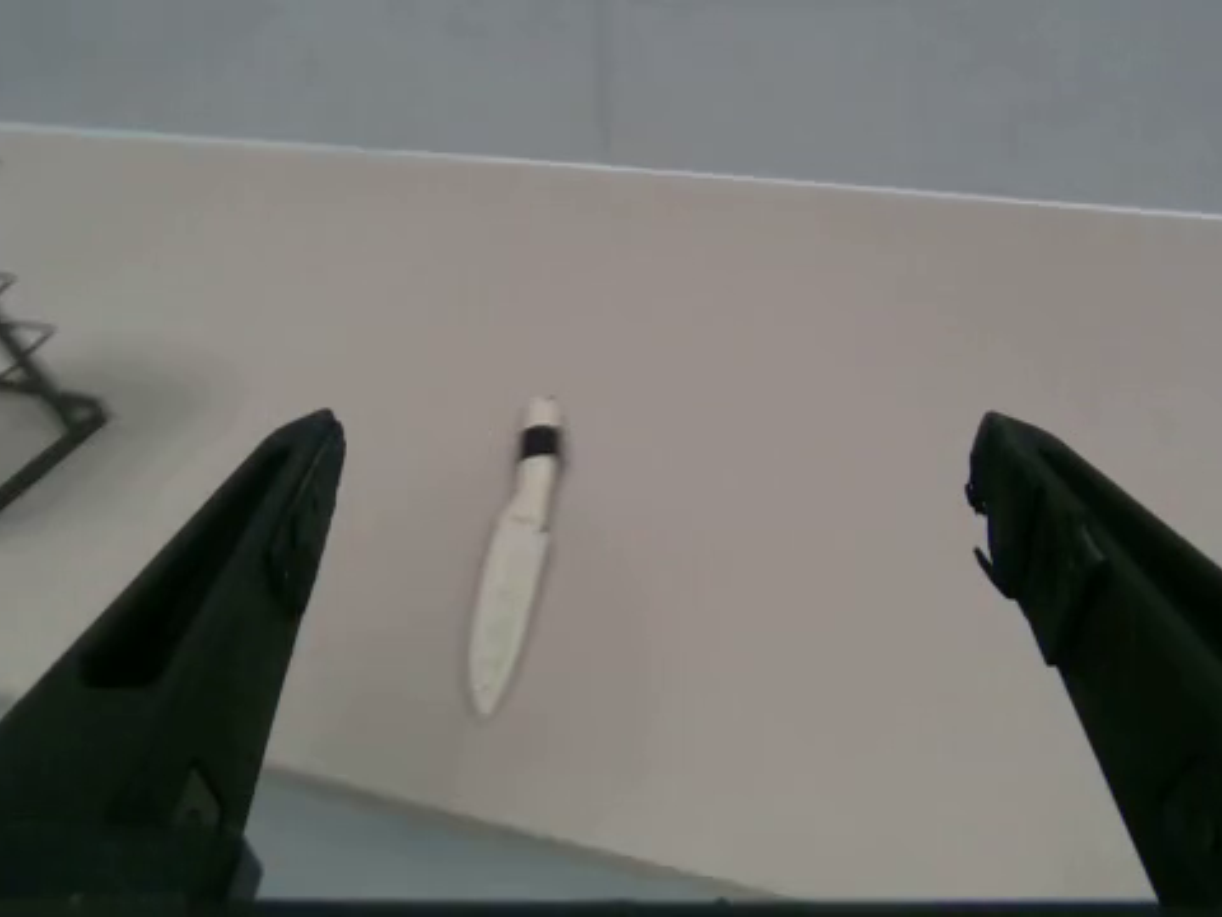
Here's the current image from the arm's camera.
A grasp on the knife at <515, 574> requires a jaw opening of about 3.1 centimeters.
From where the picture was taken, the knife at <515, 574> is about 40.7 centimeters away.
